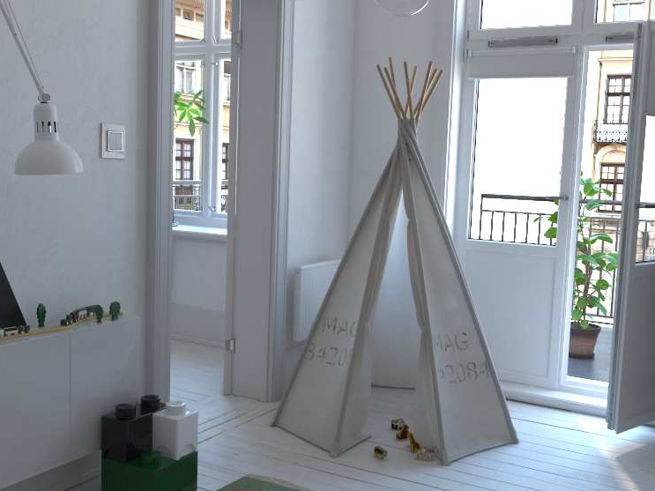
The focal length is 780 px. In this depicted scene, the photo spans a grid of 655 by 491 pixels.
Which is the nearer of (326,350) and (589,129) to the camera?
(326,350)

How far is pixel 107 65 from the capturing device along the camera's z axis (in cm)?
292

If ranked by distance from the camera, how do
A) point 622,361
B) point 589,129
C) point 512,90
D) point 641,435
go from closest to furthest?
point 622,361, point 641,435, point 512,90, point 589,129

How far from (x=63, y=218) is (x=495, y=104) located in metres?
2.43

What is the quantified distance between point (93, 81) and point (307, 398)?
5.45 feet

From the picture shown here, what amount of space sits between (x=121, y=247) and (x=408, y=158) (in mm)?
1383

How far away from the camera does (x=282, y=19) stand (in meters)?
3.78

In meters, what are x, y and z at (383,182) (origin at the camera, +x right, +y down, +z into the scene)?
(0.27, -0.30, 3.68)

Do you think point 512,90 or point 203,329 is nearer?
point 512,90

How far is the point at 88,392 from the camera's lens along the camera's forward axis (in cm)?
274

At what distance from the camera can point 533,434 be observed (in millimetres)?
3621

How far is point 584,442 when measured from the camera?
3.52 m

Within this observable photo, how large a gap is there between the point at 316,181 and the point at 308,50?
69 cm

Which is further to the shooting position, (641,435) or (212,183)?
(212,183)

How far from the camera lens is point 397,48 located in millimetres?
4355

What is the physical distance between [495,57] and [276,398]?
7.03 ft

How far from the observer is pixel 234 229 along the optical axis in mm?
4002

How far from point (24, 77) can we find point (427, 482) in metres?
2.07

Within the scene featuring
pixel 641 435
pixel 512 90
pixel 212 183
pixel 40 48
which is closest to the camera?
pixel 40 48

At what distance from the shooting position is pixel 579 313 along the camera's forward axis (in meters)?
4.93

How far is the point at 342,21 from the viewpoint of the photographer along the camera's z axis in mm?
4351

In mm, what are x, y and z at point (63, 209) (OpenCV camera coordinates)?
(-935, -128, 2800)

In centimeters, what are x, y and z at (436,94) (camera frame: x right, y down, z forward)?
(59, -81, 421)
